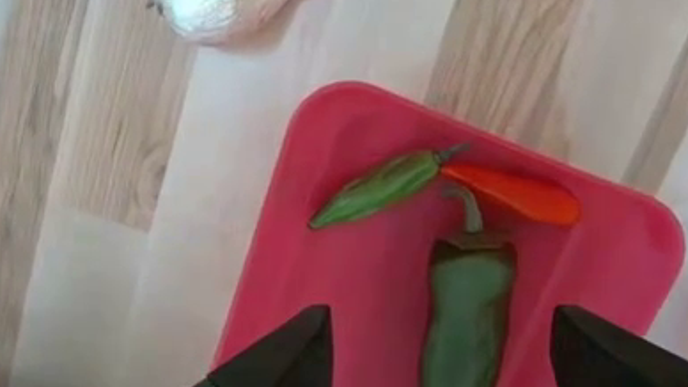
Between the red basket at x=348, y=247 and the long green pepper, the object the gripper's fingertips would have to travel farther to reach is the red basket.
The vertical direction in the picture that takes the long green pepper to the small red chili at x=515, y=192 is up.
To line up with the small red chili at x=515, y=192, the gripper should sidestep right.
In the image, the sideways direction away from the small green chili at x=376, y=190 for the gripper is right.
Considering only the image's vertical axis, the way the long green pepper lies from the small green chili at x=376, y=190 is down.
